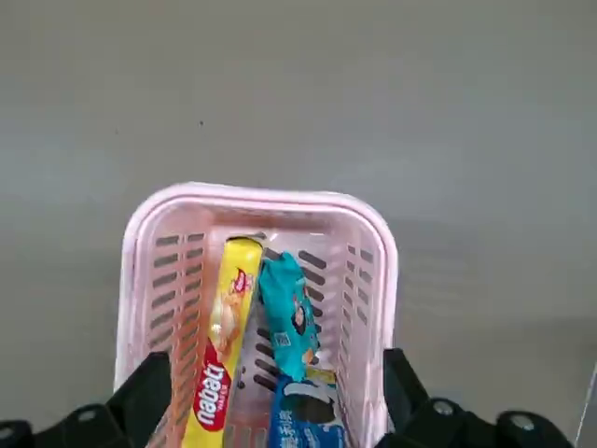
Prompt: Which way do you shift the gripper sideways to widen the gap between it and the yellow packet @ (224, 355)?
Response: right

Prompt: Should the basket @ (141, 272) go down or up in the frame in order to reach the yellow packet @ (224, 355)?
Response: down

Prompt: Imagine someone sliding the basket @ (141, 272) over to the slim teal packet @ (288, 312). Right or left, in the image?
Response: right

